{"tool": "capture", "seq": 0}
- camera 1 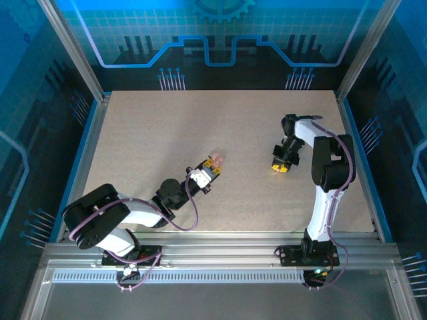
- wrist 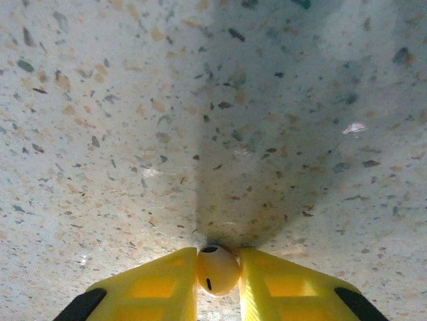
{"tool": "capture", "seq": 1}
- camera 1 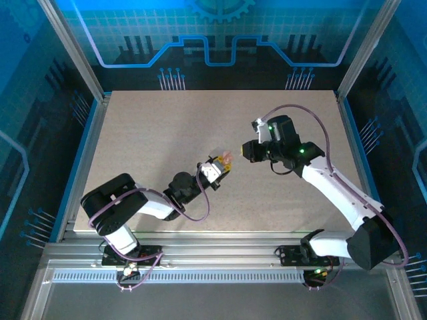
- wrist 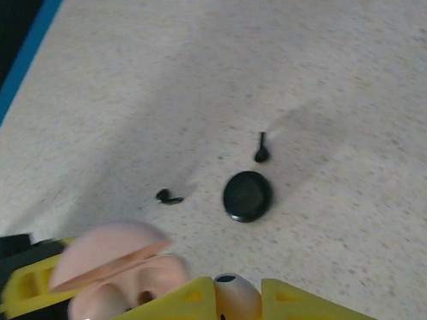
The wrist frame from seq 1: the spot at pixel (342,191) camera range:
28.4 cm
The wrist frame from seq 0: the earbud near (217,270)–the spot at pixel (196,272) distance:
0.7 cm
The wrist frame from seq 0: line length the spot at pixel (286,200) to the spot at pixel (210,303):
7.5 cm
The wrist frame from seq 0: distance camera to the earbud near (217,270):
8.4 cm
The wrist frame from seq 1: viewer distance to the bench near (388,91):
28.9 cm
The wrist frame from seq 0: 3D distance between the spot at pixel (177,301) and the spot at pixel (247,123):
4.3 cm
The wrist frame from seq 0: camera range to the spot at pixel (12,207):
9.4 cm
